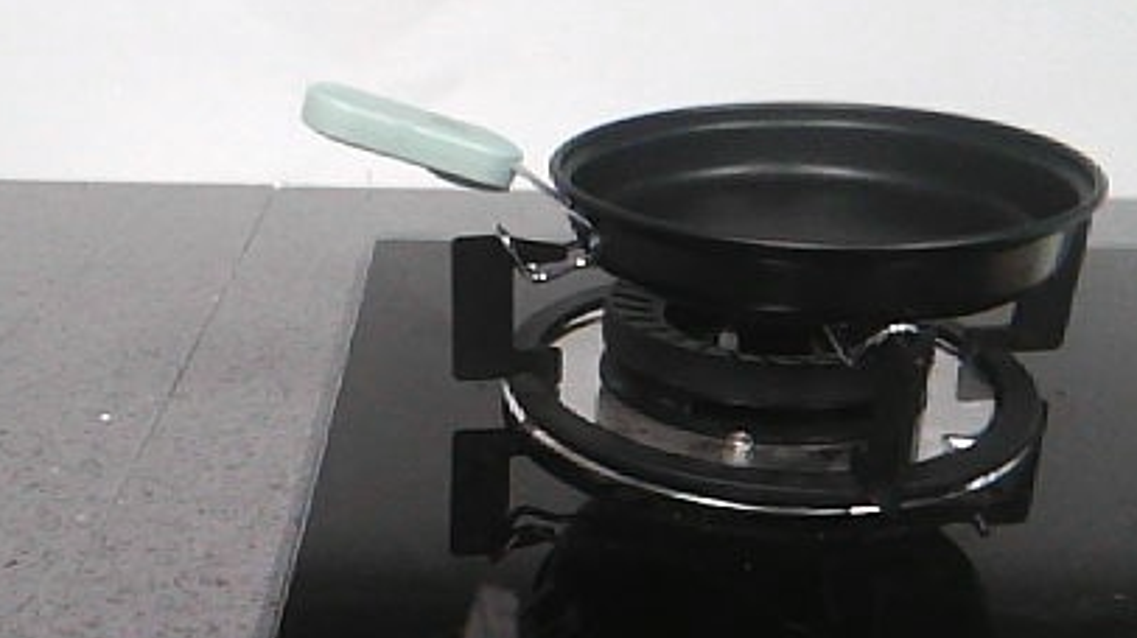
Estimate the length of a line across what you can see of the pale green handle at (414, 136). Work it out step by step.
Actual span ≈ 6.2 cm
Endpoints: (306, 102), (517, 169)
Span in the image = sqrt((517 - 306)^2 + (169 - 102)^2) = 221 px
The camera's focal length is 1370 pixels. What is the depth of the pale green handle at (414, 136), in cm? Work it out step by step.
Depth = focal length * actual span / span in the image = 1370 * 6.2 / 221 = 38.4 cm
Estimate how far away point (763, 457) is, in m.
0.418
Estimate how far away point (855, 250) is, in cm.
35.6
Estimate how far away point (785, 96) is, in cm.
70.2
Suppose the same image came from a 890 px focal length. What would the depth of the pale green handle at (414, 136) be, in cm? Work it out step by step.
Depth = focal length * actual span / span in the image = 890 * 6.2 / 221 = 25.0 cm
